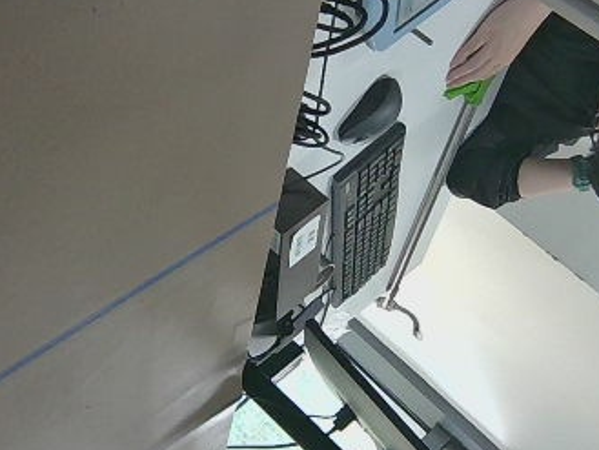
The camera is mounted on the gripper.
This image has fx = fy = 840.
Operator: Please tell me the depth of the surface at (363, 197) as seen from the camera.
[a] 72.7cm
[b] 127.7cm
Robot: [b] 127.7cm
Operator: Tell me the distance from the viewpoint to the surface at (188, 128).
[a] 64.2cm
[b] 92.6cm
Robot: [a] 64.2cm
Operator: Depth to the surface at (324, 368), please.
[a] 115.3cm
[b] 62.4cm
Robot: [a] 115.3cm
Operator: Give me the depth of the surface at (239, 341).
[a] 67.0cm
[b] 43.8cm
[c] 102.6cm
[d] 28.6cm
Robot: [c] 102.6cm
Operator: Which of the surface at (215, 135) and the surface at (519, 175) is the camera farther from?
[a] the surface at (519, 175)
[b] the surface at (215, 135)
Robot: [a] the surface at (519, 175)
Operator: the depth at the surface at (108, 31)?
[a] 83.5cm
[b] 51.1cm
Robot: [b] 51.1cm
